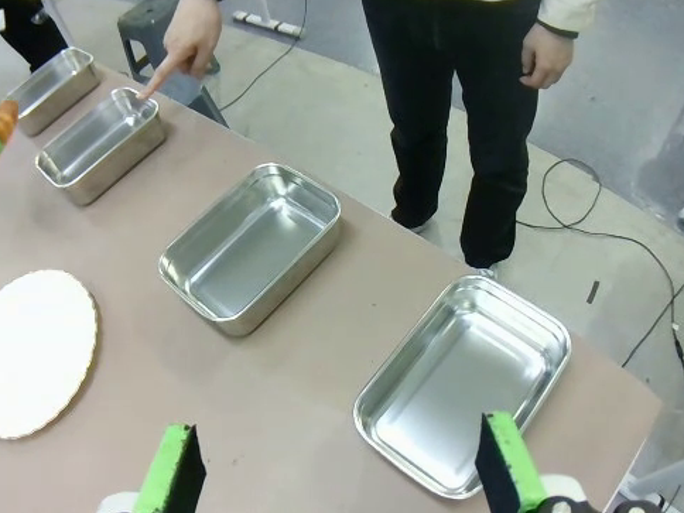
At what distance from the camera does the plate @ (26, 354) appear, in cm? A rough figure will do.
It's roughly 53 centimetres from the lens.
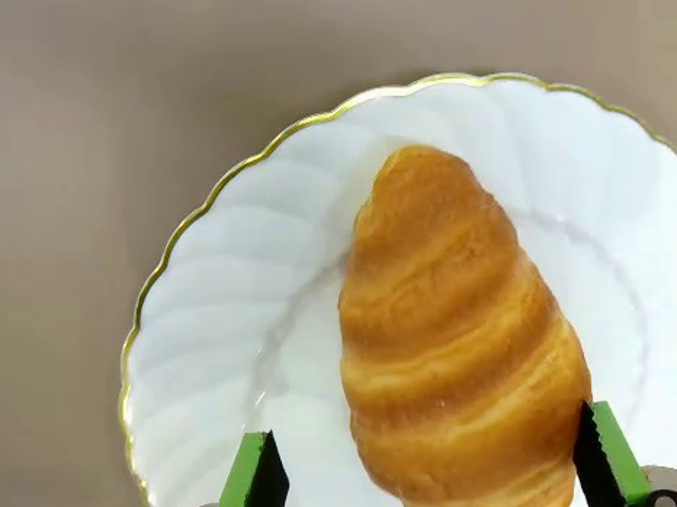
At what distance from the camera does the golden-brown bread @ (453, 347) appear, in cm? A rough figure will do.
It's roughly 12 centimetres from the lens.
